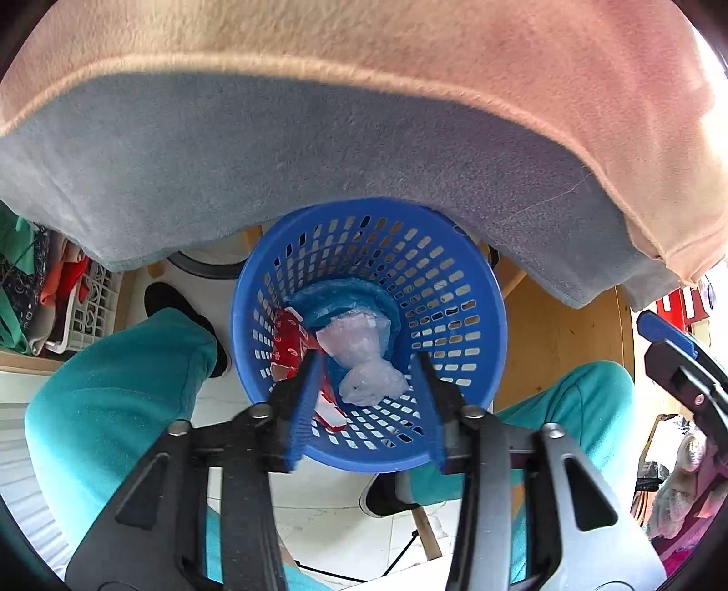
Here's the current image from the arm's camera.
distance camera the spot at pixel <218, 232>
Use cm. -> 15 centimetres
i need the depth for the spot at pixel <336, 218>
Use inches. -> 10 inches
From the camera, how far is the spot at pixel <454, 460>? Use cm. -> 6 centimetres
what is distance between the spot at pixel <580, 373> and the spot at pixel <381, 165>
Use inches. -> 14 inches
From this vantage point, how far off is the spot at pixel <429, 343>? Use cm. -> 36 centimetres
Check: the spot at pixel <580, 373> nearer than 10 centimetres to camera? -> no
